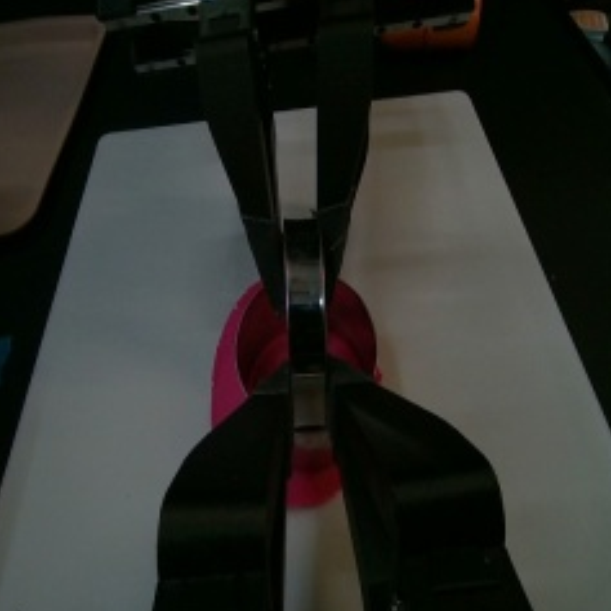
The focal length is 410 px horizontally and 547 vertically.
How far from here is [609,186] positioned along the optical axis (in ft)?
0.770

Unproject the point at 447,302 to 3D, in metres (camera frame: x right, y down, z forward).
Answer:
(0.072, -0.001, 0.205)

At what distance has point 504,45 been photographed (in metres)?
0.305

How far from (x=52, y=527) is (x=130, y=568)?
39 millimetres

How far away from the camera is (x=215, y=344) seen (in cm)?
20.2

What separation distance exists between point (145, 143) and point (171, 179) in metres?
0.038

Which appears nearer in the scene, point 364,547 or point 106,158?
point 364,547

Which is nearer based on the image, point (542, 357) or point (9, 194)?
point (542, 357)

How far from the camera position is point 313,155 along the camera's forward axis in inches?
10.28

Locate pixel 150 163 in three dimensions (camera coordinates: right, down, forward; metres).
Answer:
(-0.103, -0.071, 0.267)

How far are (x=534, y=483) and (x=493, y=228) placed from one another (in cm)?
10.7

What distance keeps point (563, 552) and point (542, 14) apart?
0.309m

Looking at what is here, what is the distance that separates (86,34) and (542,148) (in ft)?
1.198

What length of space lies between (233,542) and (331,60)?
0.359 ft

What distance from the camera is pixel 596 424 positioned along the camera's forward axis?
17.3 centimetres

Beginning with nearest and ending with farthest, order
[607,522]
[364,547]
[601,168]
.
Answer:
[364,547]
[607,522]
[601,168]

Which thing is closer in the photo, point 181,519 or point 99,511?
point 181,519

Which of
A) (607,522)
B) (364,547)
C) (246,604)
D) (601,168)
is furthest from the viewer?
(601,168)

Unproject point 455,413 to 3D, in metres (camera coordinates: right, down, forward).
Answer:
(0.066, 0.036, 0.179)

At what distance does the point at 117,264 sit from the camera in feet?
0.754

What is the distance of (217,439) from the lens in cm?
9.1

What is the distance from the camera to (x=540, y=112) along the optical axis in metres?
0.268

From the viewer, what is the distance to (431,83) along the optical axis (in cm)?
28.7
